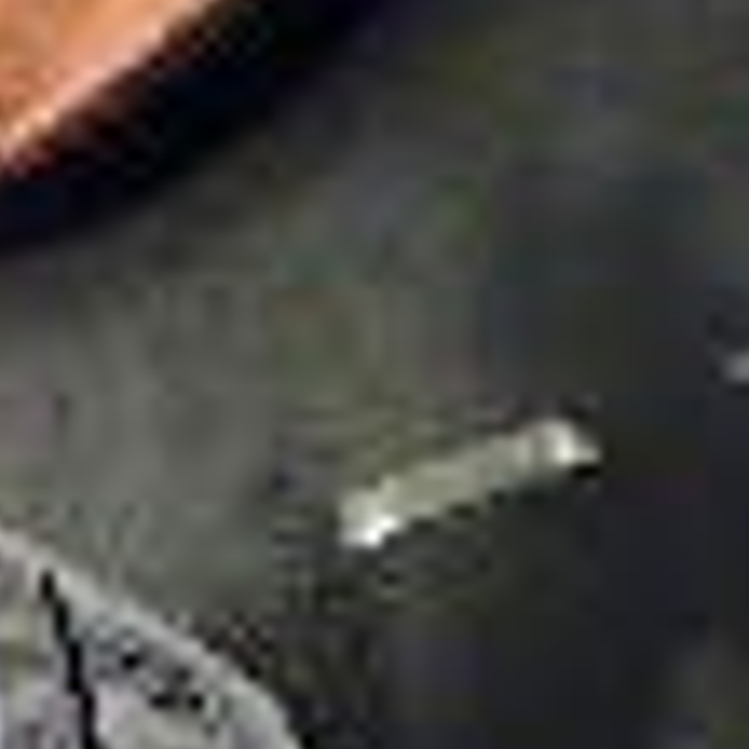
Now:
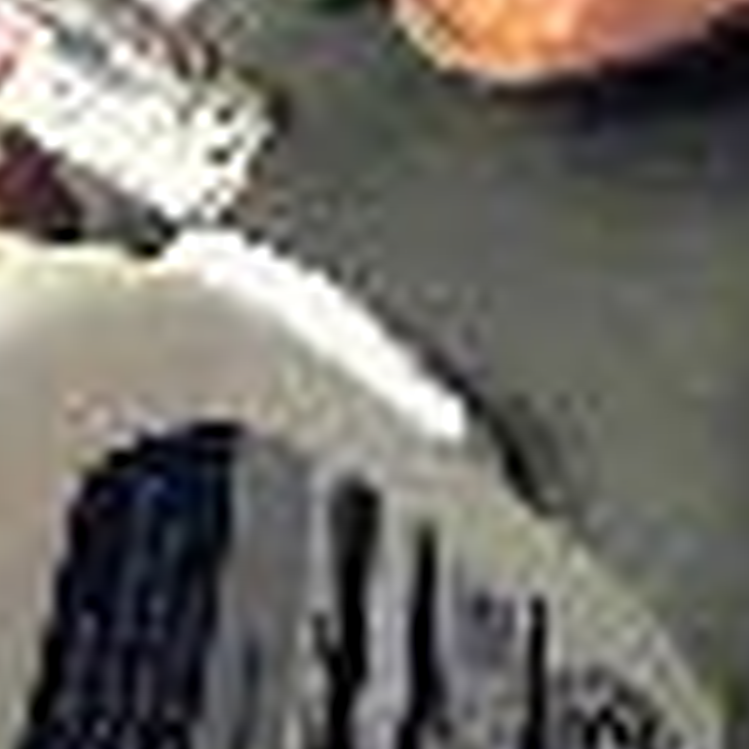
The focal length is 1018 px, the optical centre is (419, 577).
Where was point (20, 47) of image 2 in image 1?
out of view
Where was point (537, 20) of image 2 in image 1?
out of view
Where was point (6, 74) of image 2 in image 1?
out of view
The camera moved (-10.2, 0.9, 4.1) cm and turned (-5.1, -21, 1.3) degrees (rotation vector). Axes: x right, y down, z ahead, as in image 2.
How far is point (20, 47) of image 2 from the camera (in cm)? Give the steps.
Match in image 1: out of view, so can't triangulate
Depth by eye ≈ 38.0 cm
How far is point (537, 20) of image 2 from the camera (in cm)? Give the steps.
Match in image 1: out of view, so can't triangulate
Depth by eye ≈ 26.9 cm
